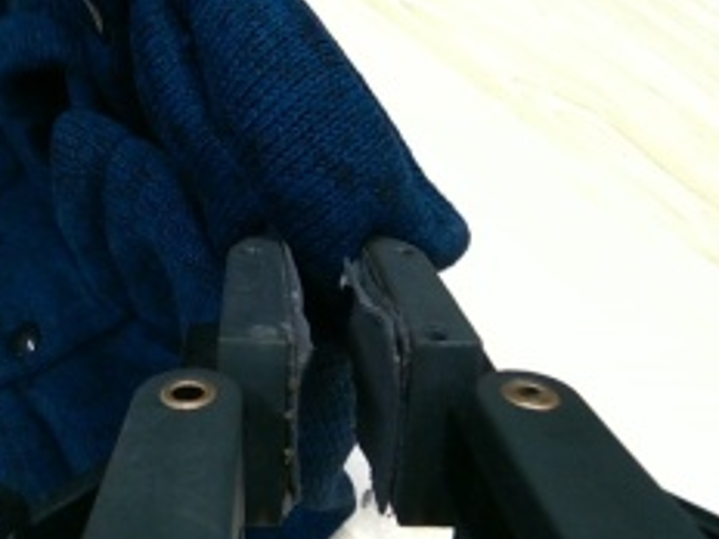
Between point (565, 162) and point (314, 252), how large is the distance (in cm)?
23.7

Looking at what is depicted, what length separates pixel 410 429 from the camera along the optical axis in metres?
0.080

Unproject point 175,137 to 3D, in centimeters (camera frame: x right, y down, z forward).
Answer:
(-2.8, -2.0, 9.9)

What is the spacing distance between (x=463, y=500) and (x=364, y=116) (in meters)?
0.054

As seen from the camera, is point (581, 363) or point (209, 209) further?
point (581, 363)

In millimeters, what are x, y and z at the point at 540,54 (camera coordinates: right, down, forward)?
(89, -108, 350)

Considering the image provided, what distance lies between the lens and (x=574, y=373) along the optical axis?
264mm

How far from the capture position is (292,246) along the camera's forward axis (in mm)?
105

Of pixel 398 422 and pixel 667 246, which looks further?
pixel 667 246

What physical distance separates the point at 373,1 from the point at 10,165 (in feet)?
0.663

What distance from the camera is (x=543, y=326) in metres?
0.272

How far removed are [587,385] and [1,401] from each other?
209 mm

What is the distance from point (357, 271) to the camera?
9.9 cm

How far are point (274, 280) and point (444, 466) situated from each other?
0.031 m

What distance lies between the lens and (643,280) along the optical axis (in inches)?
11.44

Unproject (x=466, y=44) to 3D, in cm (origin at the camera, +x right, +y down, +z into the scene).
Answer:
(5.2, -11.3, 34.5)

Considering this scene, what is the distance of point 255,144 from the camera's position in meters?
0.094

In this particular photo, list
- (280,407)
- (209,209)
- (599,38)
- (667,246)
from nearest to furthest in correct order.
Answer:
1. (280,407)
2. (209,209)
3. (667,246)
4. (599,38)

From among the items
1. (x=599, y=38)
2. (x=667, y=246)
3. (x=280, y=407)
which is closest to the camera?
(x=280, y=407)

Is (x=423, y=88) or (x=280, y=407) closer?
(x=280, y=407)

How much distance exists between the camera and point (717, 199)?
12.58 inches

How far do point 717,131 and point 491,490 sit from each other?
0.323 meters

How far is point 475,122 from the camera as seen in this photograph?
1.048ft
